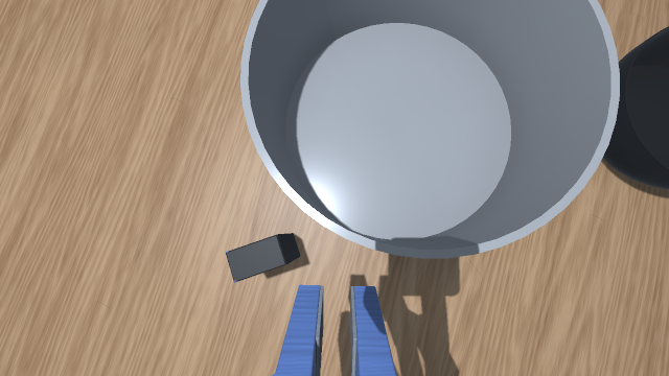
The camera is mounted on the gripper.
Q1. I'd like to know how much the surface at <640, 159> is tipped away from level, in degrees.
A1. 87

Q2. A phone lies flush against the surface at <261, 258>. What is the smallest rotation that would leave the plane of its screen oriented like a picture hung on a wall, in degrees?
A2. 90

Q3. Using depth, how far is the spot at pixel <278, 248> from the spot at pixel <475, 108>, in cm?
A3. 21

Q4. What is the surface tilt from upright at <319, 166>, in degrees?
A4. 90

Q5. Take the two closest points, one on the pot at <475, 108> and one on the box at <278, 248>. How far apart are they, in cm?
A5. 3

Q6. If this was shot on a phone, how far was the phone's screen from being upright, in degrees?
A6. 82

